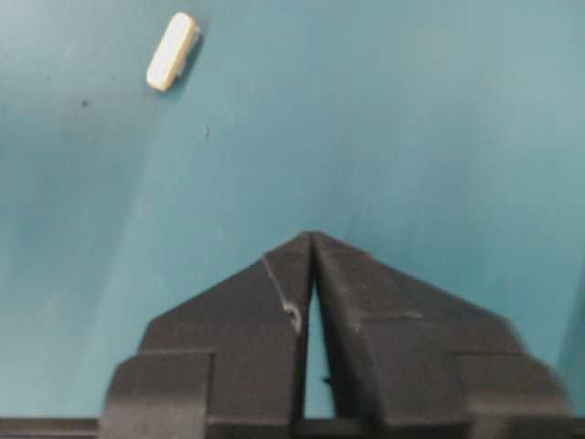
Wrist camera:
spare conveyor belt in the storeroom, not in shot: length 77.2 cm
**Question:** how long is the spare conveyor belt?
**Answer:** 77.2 cm

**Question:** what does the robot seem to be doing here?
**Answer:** It looks like it's moving in to pick up a small piece from the surface, though nothing seems to be grasped yet.

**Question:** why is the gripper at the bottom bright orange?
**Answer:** it isn't, it's dark grey/black

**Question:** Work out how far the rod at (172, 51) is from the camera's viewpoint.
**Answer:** Depth: 18.9 cm.

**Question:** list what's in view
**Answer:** A small cream-coloured piece, a blue-green surface with a few specks, and dark gripper fingers at the bottom.

